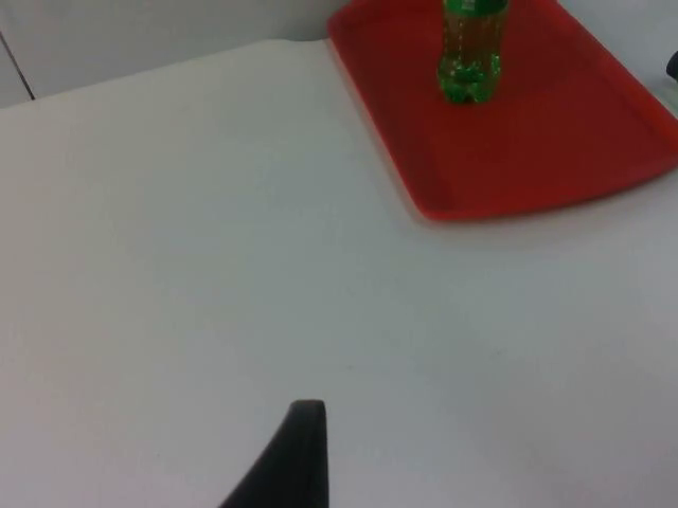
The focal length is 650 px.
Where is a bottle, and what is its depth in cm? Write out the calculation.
Location: (469, 68)
Endpoints: (443, 48), (499, 52)
Span in pixels = sqrt((499 - 443)^2 + (52 - 48)^2) = 56 px
Actual span ≈ 5.2 cm
Distance = focal length * actual span / span in pixels = 650 * 5.2 / 56 = 60.4 cm
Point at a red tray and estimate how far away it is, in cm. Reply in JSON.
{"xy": [570, 131], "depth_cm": 60.9}
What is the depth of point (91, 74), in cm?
70.1
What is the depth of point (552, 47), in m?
0.703
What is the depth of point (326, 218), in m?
0.560
